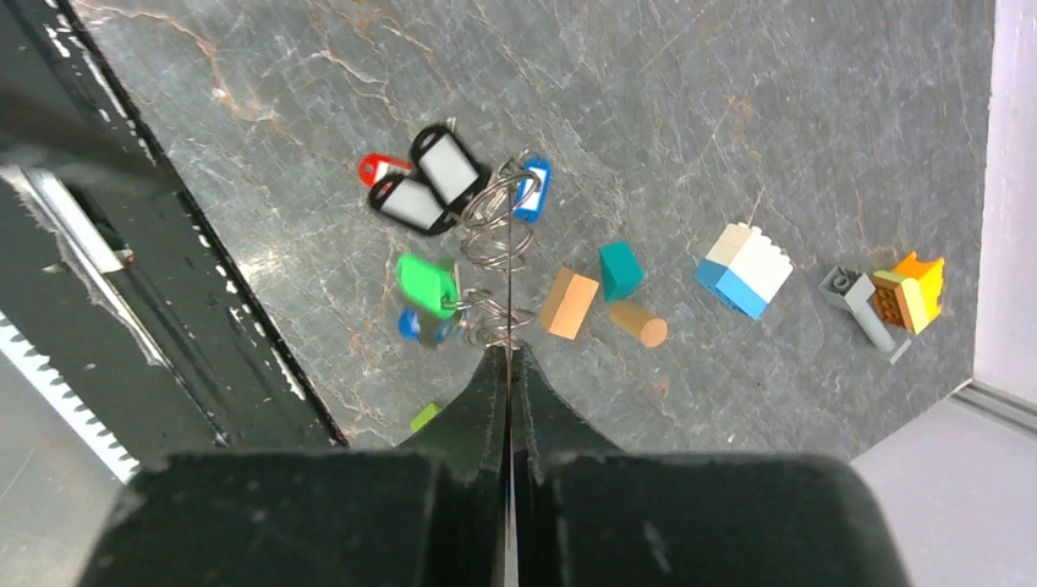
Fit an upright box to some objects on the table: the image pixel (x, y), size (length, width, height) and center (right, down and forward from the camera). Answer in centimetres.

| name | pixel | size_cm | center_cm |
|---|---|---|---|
| orange wooden block | [570, 299] | [4.9, 2.5, 2.5] | [3.6, 0.7, 41.5] |
| wooden cylinder | [649, 329] | [2.4, 2.3, 5.0] | [9.4, 2.2, 43.0] |
| teal block | [621, 272] | [4.6, 3.0, 2.0] | [8.2, -1.6, 42.9] |
| white and blue toy brick | [744, 269] | [6.6, 6.4, 3.2] | [19.3, -2.2, 46.4] |

